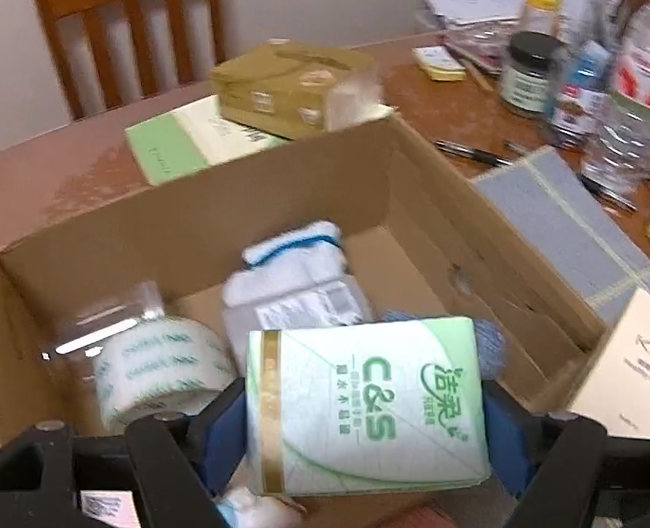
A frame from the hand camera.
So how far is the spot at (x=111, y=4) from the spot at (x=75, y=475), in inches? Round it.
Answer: 42 in
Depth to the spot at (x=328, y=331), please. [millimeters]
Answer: 145 mm
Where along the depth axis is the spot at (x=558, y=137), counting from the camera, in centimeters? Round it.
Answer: 50 cm
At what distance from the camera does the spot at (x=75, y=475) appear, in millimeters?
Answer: 81 mm
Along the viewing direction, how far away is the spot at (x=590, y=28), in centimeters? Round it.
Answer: 43 cm
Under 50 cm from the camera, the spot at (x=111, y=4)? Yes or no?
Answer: no
